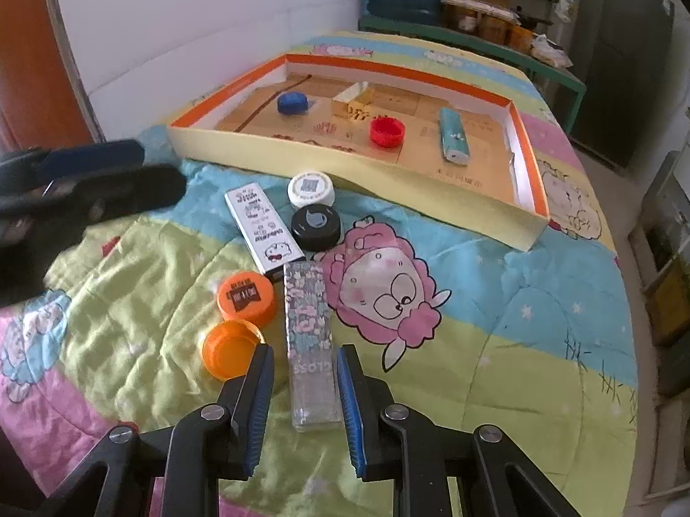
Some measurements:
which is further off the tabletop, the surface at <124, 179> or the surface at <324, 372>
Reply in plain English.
Of the surface at <124, 179> and the surface at <324, 372>, the surface at <124, 179> is higher.
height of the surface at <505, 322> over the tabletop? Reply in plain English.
The surface at <505, 322> is 0.0 centimeters above the tabletop.
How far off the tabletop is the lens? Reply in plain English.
The camera is 14.0 centimeters above the tabletop.
